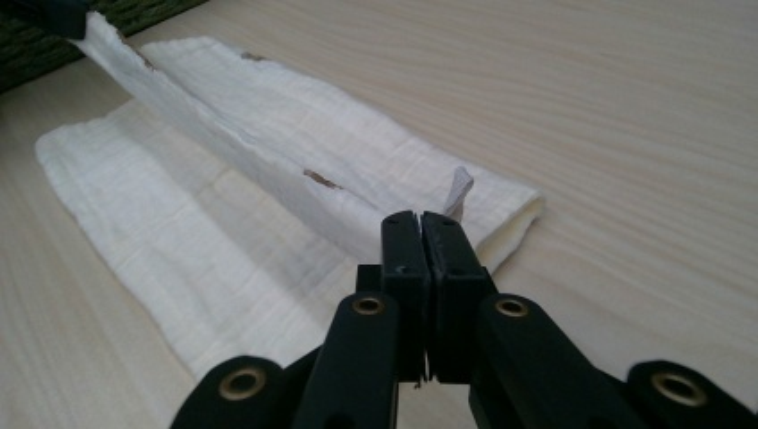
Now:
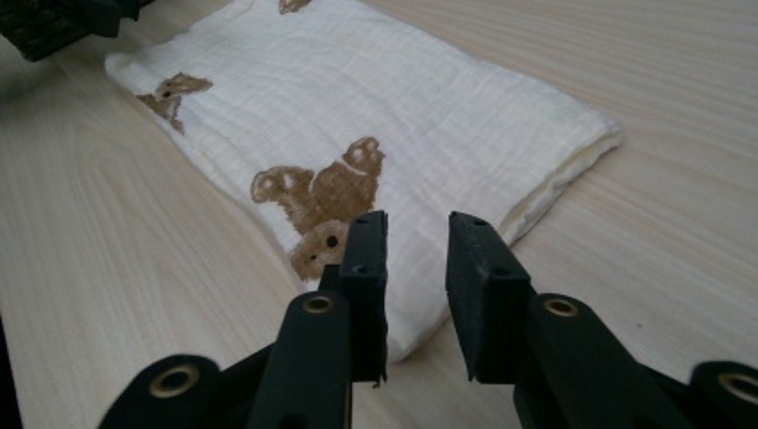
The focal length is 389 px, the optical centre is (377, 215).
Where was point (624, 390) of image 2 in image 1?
on the gripper
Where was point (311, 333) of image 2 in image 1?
on the gripper
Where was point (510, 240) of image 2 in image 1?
hidden
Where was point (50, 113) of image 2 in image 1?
out of view
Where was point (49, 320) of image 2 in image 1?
out of view
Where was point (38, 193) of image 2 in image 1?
out of view
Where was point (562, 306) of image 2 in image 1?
on the gripper
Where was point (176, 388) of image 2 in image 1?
on the gripper
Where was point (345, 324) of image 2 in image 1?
on the gripper
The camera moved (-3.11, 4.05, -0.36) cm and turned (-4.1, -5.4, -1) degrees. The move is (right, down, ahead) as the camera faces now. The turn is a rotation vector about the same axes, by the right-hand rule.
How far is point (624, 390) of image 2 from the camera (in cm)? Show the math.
Same point in image 1: it moves with the camera, so can't triangulate
Depth ≈ 5.0 cm
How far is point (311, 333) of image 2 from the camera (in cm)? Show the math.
Same point in image 1: it moves with the camera, so can't triangulate
Depth ≈ 6.3 cm
